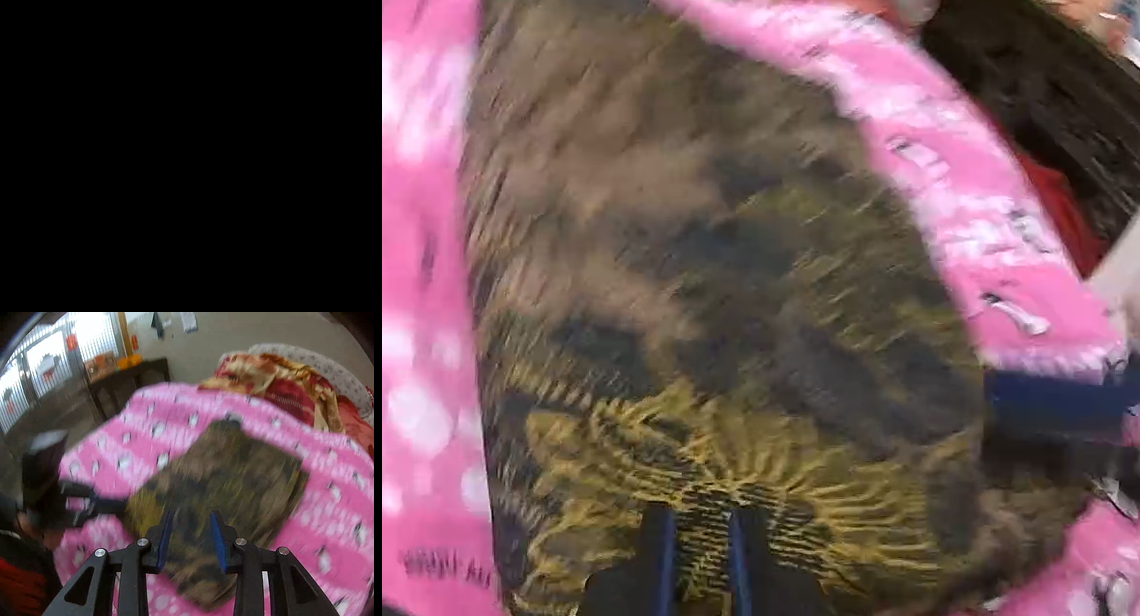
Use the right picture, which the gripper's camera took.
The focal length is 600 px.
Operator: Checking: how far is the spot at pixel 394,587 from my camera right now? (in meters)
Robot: The camera is 0.112 meters from the spot at pixel 394,587.
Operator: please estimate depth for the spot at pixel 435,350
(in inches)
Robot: I'd say 6.1 inches.
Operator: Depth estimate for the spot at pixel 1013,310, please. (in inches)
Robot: It's about 14.9 inches away.
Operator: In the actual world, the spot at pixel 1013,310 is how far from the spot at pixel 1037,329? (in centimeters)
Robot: I'd say 2.5 centimeters.
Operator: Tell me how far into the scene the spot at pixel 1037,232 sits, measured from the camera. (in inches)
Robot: Roughly 18.3 inches.
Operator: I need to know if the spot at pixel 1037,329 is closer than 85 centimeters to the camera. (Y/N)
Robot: Y
